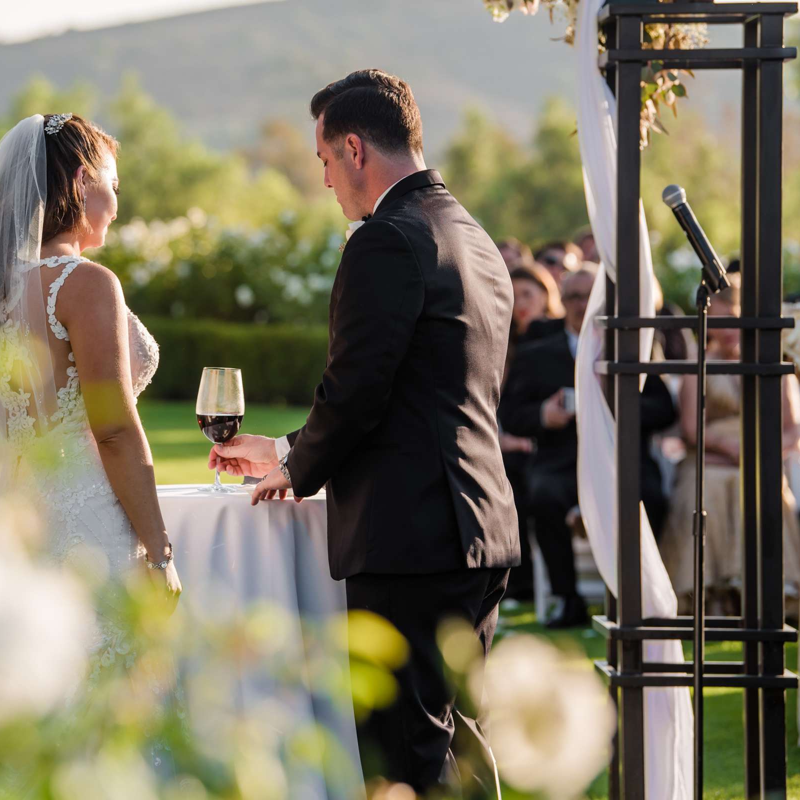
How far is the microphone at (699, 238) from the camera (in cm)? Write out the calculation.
Opposite edges: (669, 185), (722, 289)
Physical span across the view ~ 30.4 cm
Apparent span = sqrt((722 - 669)**2 + (289 - 185)**2) = 117 px
Focal length ~ 2380 px
Depth = focal length * physical span / apparent span = 2380 * 30.4 / 117 = 618.4 cm
